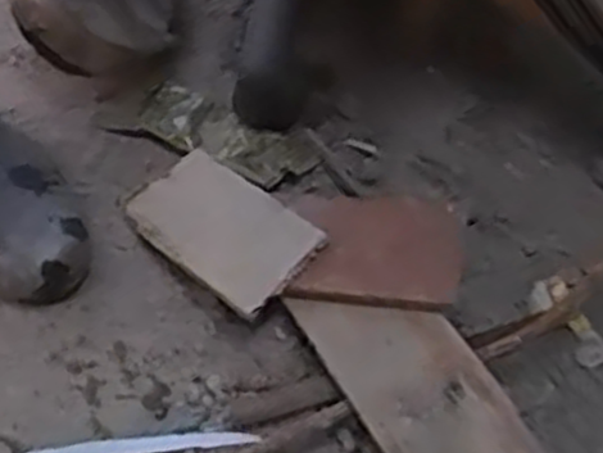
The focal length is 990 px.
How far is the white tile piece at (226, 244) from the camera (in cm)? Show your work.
Endpoints: (150, 182), (283, 288)
Physical size ≈ 12.1 cm
Size in the image = √((283 − 150)² + (288 − 182)²) = 170 px
Depth = focal length × physical size / size in the image = 990 × 12.1 / 170 = 70.5 cm
